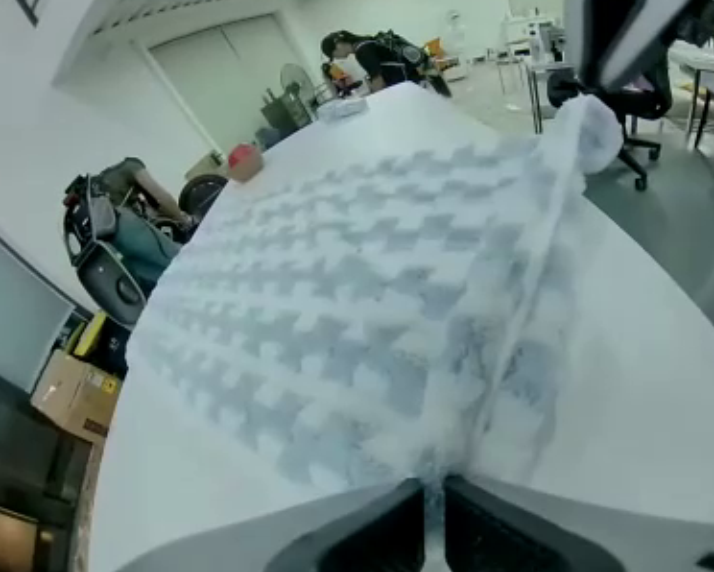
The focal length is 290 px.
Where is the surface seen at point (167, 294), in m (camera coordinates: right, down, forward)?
(-0.275, 0.005, 0.407)

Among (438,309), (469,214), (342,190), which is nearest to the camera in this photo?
(438,309)

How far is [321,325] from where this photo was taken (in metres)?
0.18

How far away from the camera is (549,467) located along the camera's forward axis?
8.8cm

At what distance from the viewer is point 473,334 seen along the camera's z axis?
0.13 m

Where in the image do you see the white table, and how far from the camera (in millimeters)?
(663, 357), 86 millimeters

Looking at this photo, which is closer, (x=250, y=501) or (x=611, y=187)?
(x=250, y=501)

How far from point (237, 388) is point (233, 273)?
175 millimetres

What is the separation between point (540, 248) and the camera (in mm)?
139

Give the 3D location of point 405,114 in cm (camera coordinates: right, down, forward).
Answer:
(7.6, -31.5, 49.9)

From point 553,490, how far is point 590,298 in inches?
4.02

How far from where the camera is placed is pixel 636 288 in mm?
114

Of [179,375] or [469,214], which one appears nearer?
[469,214]

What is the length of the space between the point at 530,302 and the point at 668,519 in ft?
0.41

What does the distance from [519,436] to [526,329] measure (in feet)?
0.17

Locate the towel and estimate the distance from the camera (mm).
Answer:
(350, 290), 188 mm

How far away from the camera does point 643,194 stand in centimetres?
96.0

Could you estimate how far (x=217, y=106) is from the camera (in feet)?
12.52

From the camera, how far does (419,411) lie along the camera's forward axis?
12.2cm
